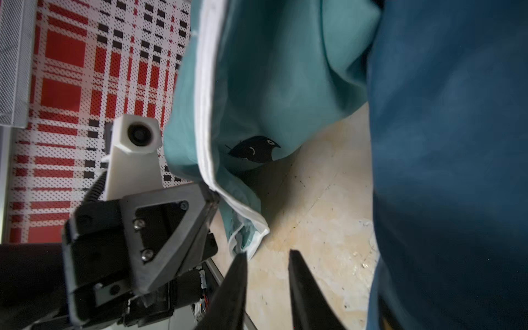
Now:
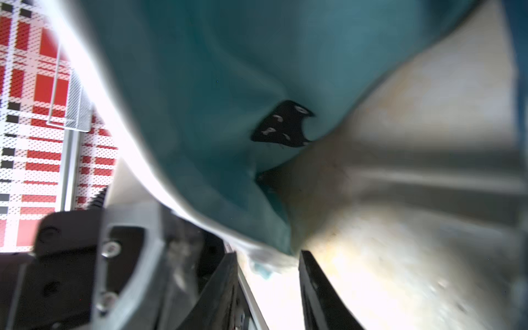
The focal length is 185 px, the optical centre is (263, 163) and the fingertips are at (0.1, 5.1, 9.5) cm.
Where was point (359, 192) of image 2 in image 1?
[311, 197]
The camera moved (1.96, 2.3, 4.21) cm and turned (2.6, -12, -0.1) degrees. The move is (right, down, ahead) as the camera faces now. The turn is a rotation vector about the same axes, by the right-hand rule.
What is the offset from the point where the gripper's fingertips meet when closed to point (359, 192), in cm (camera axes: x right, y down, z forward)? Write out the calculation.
Same point in image 1: (311, 197)
Lens distortion: small
With the camera's turn undone = (311, 197) rotated by (-2.6, 12, 0.1) degrees = (356, 209)
Shift in y = 209 − 192 = 17 px
Pixels from centre = 209 − 163 = 46 px
Depth = (focal length × move down − pixels from centre × move ahead) ÷ shift = (185 × 2.3 − 46 × 4.21) ÷ 17 = (425.5 − 193.66) ÷ 17 = 231.84 ÷ 17 = 13.6 cm
Right of the camera = (x − centre x) × depth ÷ focal length = (359 − 263) × 13.6 ÷ 185 = 7.1 cm
Down from the camera = (y − centre y) × depth ÷ focal length = (192 − 163) × 13.6 ÷ 185 = 2.1 cm
Offset = (right, down, depth) − fingertips = (7.1, 2.1, 13.6) − (0.1, 5.1, 9.5) = (7.0, -3.0, 4.1) cm
If I closed now, would that point be between the fingertips? no
